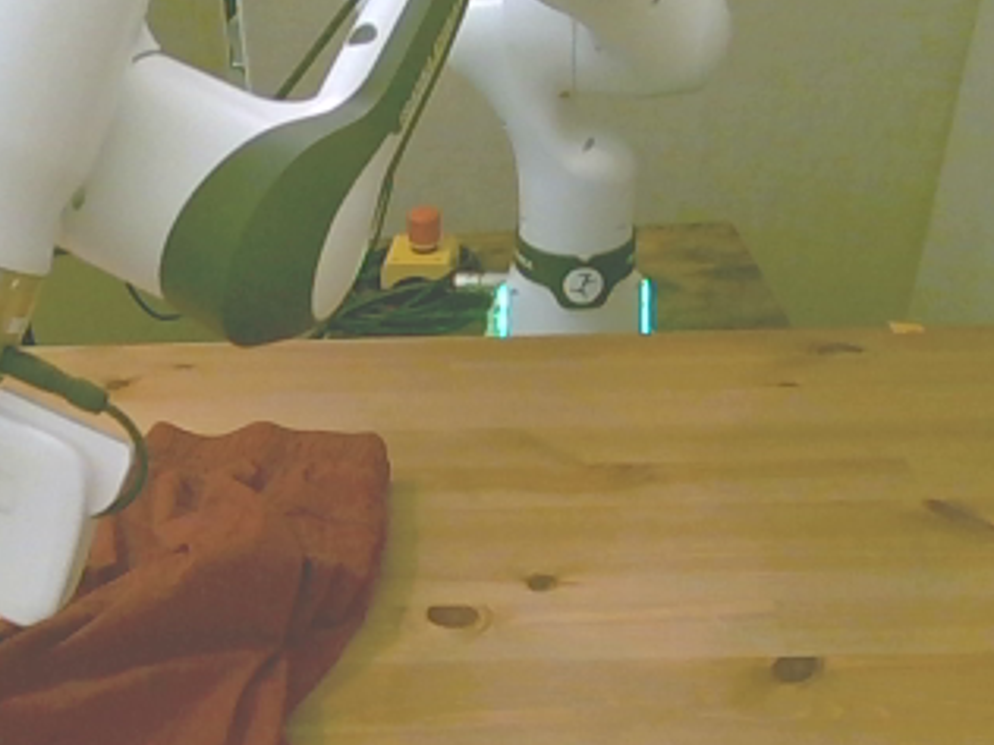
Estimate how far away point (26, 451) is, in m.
0.467
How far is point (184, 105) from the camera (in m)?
0.503
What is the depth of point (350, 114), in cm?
52.4
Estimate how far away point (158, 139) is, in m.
0.494
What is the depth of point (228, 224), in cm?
48.2
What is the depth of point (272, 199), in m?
0.482
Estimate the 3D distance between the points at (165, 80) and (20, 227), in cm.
10.3
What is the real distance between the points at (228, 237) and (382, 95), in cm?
10.6
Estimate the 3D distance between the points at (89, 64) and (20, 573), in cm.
19.3
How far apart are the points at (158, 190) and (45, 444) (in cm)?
11.1
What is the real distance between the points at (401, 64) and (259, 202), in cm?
11.2
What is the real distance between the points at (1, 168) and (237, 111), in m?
0.112
